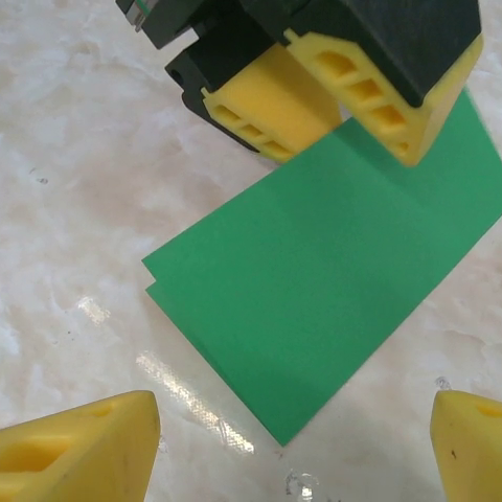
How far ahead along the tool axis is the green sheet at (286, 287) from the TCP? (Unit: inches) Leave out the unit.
2.7
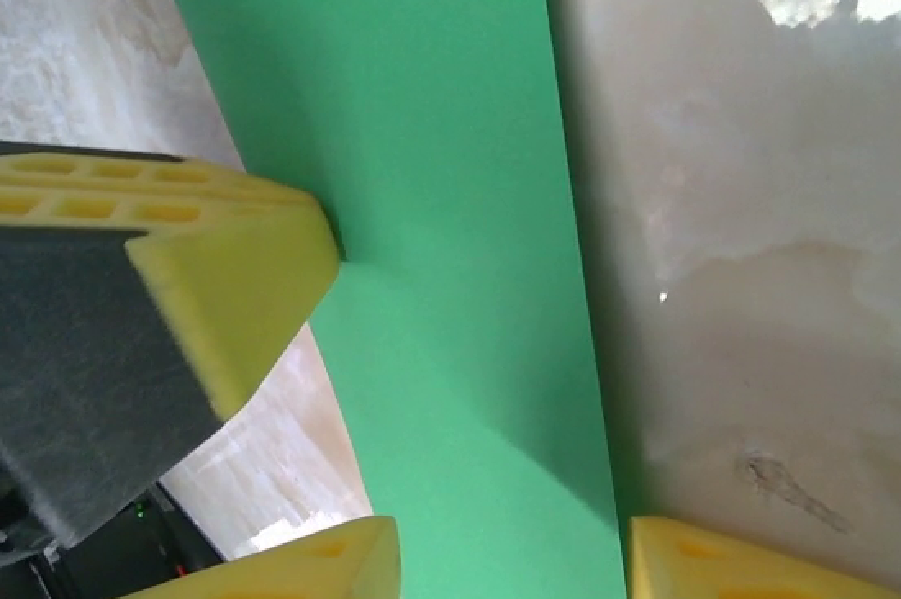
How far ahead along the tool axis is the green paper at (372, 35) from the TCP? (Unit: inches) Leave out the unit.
1.4
